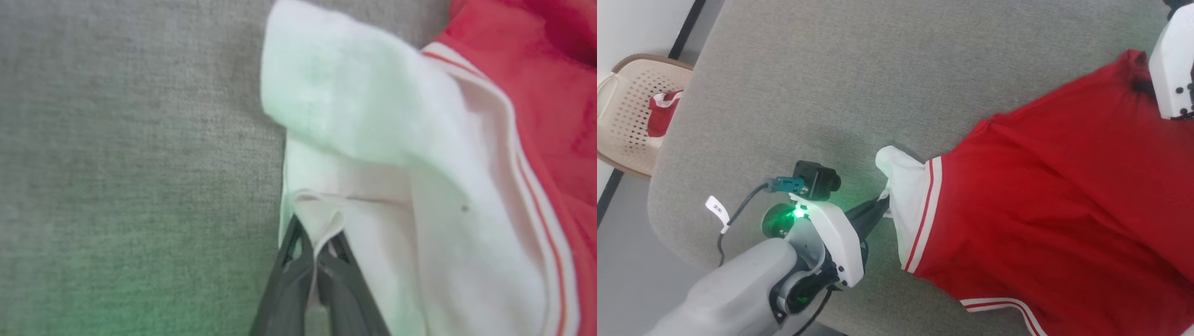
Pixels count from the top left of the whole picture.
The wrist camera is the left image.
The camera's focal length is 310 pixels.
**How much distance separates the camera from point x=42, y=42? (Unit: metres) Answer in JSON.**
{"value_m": 0.088}

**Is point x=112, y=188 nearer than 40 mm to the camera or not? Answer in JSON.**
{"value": false}

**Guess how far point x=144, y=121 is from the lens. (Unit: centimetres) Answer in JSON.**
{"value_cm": 9.0}

